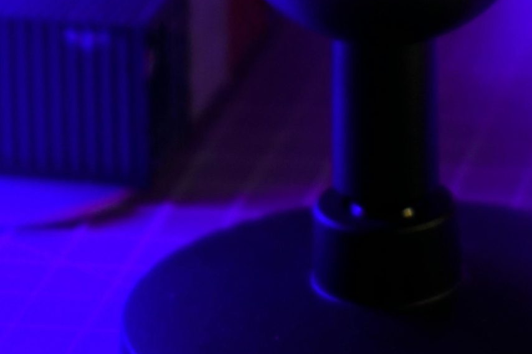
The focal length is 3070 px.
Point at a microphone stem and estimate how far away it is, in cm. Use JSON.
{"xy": [385, 126], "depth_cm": 51.9}
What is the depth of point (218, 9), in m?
0.607
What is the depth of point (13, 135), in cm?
57.0
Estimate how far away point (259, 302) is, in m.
0.522
